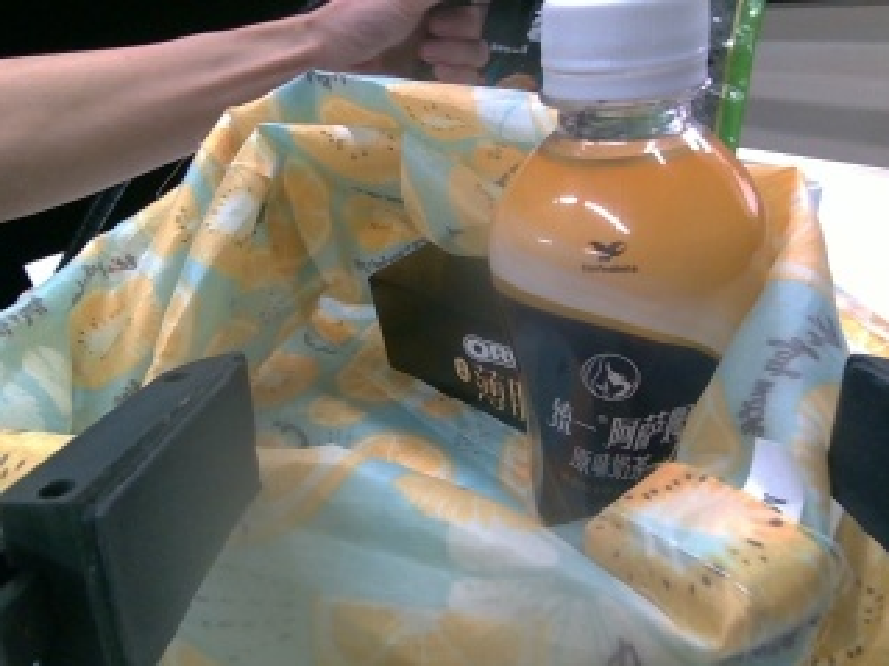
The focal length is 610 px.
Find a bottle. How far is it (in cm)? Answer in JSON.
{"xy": [631, 254], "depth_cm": 10.9}
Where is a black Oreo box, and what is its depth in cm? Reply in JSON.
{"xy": [447, 338], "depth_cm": 25.5}
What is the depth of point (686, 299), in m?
0.111
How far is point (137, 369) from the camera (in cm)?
20.0
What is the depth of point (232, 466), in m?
0.080
